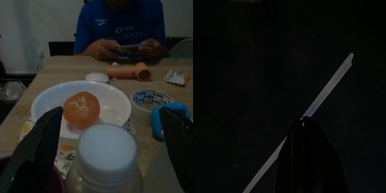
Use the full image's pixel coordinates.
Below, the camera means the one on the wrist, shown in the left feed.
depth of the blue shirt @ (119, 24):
74.0 centimeters
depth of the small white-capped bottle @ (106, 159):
9.3 centimeters
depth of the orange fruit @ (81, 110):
25.2 centimeters
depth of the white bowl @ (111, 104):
30.4 centimeters
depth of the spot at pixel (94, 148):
9.9 centimeters
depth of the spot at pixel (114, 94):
30.6 centimeters
